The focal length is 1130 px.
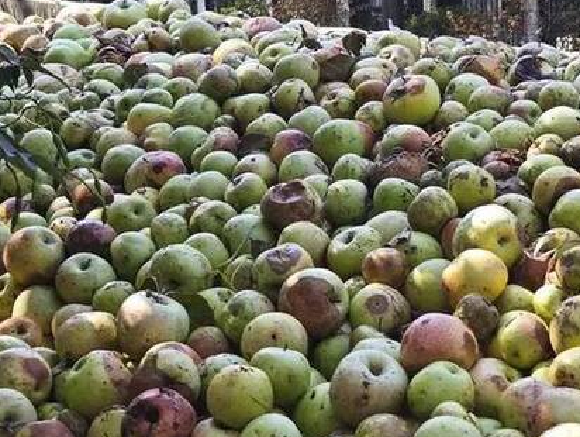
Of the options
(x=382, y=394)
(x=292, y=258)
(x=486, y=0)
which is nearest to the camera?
(x=382, y=394)

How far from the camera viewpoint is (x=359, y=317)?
11.9 feet

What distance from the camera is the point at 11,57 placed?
3087mm

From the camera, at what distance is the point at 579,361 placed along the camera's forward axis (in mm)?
3124

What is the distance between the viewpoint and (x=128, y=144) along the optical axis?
5.00 meters

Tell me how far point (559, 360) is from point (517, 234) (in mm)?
694

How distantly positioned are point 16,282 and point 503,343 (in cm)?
182

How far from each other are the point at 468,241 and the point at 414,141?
851 mm

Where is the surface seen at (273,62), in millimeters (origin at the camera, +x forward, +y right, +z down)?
(5515, -79, -763)

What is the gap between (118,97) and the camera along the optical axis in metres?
5.50

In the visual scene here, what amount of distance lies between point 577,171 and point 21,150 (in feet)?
7.64

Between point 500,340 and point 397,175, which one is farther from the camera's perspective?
point 397,175

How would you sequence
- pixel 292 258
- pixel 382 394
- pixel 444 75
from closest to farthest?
pixel 382 394, pixel 292 258, pixel 444 75

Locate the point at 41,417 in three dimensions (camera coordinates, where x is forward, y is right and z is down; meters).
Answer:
(3.37, -0.74, 0.60)

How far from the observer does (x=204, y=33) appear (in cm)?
616

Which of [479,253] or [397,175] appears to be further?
[397,175]

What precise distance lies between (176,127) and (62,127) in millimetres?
553

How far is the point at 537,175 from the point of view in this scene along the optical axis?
13.6 ft

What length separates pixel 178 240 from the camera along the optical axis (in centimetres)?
422

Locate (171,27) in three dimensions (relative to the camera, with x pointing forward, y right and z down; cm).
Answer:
(663, -70, -113)

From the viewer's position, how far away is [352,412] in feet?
10.3

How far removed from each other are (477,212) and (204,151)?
1452mm

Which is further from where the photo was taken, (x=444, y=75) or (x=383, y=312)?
(x=444, y=75)
